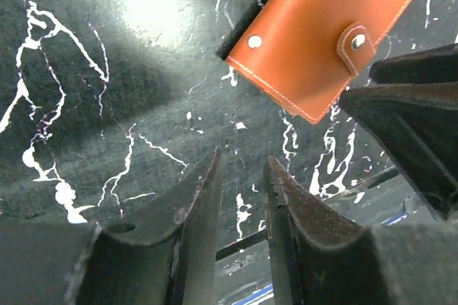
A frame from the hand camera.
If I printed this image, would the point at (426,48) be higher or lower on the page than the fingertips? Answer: higher
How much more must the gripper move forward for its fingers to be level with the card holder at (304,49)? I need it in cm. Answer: 6.6 cm
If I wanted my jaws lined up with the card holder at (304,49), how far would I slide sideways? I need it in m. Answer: right: 0.033 m
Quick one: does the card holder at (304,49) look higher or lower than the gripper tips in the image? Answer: higher
